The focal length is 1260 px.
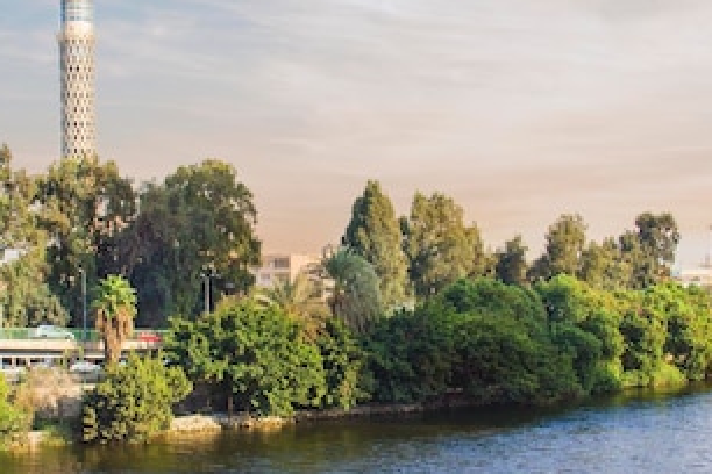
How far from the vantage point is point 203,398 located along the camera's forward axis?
7803cm

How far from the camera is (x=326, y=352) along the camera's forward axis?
3123 inches

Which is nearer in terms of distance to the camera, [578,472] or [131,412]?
[578,472]

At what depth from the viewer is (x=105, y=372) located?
71246mm

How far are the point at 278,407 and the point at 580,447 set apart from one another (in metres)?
18.9

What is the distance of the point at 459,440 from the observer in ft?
227

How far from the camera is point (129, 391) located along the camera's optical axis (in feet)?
221

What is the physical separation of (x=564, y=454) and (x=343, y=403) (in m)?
19.8

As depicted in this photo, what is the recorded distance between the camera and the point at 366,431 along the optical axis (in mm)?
73981

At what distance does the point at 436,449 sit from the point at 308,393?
1333 centimetres

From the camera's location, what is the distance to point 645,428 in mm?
73210

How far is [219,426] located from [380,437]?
1034 cm

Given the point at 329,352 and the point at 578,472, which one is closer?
the point at 578,472

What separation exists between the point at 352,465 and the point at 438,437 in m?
11.8

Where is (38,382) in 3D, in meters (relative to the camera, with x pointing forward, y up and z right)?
(69.67, -8.19, -17.89)

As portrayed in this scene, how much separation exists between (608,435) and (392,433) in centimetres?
1221

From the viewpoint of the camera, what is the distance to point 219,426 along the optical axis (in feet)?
245

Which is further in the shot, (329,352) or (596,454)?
(329,352)

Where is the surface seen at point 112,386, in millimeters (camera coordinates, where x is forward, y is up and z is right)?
(67652, -8193, -13259)

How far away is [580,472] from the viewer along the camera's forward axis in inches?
2222

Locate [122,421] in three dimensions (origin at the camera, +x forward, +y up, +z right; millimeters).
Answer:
(67649, -10105, -12761)
